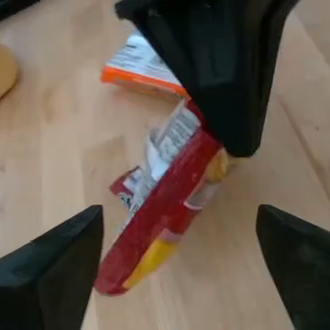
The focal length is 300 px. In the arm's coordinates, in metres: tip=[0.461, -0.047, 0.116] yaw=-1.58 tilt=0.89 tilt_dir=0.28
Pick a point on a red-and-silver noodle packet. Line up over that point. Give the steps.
Red-and-silver noodle packet: pixel (167, 196)
Spot straight below the gripper: (229, 267)
Gap right in the image ≈ -0.012 m
Gap up in the image ≈ 0.017 m
Image right, in the arm's axes = (cos(yaw), sin(yaw)) = (cos(-1.58), sin(-1.58)) = (-0.009, -1.000)
Image up, in the arm's axes = (-sin(yaw), cos(yaw)) = (1.000, -0.009)
Move = gap right · image right + gap up · image up = -0.012 · (-0.009, -1.000) + 0.017 · (1.000, -0.009) = (0.017, 0.012) m
Target = tip + move = (0.461, -0.047) + (0.017, 0.012) = (0.478, -0.035) m
Distance to move = √(0.017² + 0.012²) = 0.021 m
Already lined up (within 0.02 m)? 0.021 ≥ 0.02, so no
